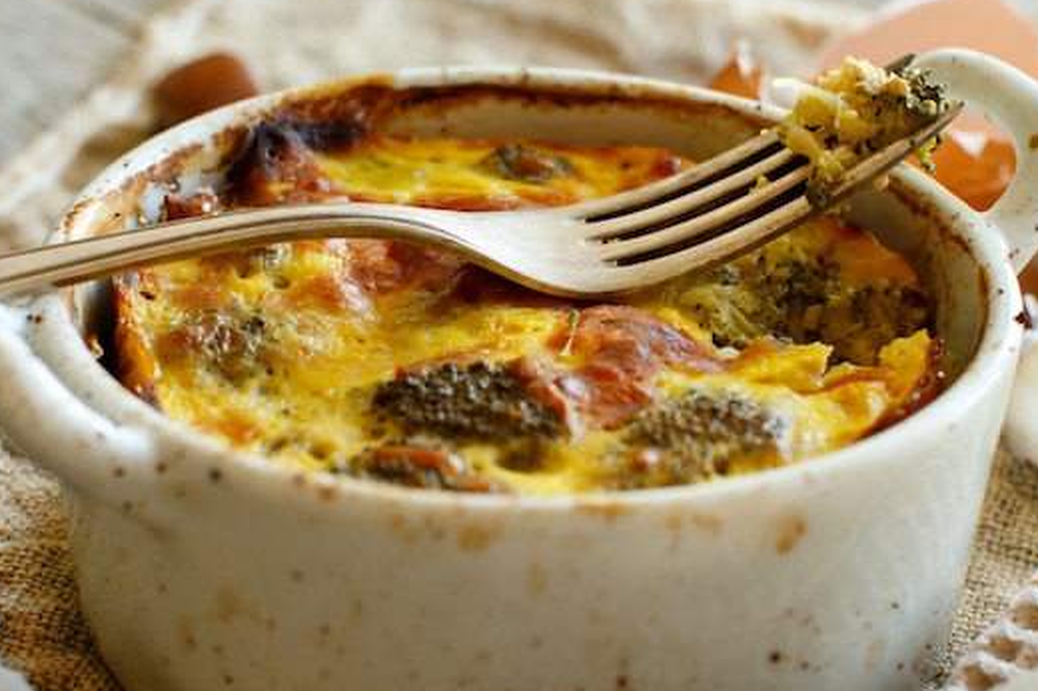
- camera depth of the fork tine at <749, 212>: 305 millimeters
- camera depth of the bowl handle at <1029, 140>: 308 millimeters
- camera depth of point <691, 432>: 267 millimeters
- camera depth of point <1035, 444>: 336 millimeters
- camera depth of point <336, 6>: 487 millimeters
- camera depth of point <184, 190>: 319 millimeters
